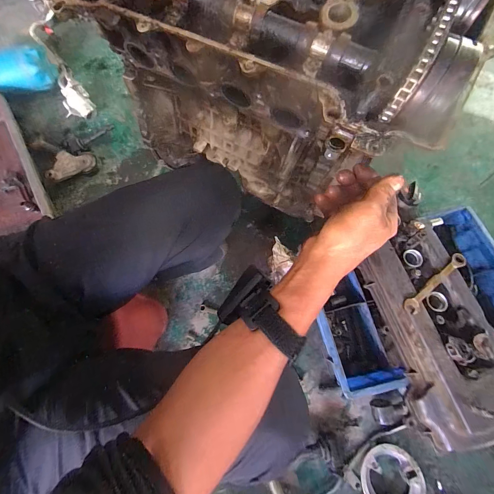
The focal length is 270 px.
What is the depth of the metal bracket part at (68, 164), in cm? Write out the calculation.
Edges: (46, 174), (96, 160)
True size ≈ 15.5 cm
Size in the image = √((96 − 46)² + (174 − 160)²) = 52 px
Depth = focal length × true size / size in the image = 270 × 15.5 / 52 = 80.5 cm
